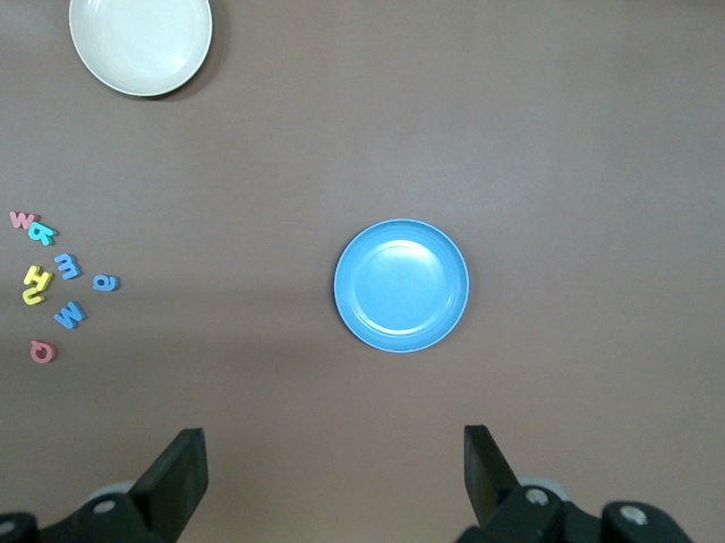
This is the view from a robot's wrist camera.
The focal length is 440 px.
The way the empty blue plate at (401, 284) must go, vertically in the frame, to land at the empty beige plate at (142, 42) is up.
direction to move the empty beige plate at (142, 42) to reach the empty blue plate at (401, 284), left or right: right
